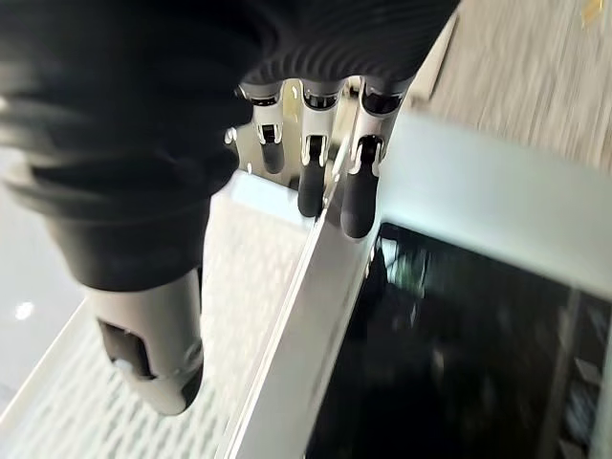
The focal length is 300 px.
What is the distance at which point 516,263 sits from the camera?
0.158 m

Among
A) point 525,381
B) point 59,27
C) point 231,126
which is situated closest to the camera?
point 59,27

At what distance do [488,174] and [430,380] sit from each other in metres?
0.123

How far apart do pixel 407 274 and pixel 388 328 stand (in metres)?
0.031

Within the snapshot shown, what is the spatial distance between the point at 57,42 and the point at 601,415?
0.218 meters

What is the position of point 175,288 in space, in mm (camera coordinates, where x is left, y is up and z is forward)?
(26, -10, 67)

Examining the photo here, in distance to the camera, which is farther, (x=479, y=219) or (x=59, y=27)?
(x=479, y=219)

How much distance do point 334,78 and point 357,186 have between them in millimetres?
53

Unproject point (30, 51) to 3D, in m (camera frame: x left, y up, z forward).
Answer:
(0.039, 0.029, 0.044)

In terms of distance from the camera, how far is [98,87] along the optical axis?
4.4cm

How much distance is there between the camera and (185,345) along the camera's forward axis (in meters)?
0.078

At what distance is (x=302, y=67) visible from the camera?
0.077m

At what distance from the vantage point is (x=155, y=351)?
7.3 centimetres

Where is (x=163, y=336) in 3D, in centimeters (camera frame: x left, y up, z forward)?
(3.0, -2.2, 7.2)

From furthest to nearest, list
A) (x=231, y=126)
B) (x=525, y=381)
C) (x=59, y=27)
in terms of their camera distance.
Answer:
(x=525, y=381) → (x=231, y=126) → (x=59, y=27)

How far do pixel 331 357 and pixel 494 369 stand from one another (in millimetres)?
74

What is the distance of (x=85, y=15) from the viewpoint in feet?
0.141

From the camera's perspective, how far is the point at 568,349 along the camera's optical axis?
0.140 meters

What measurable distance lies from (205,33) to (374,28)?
0.040 metres

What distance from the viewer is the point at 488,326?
0.146 meters

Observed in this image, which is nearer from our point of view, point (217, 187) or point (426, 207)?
point (217, 187)

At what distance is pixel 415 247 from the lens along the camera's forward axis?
0.167 metres
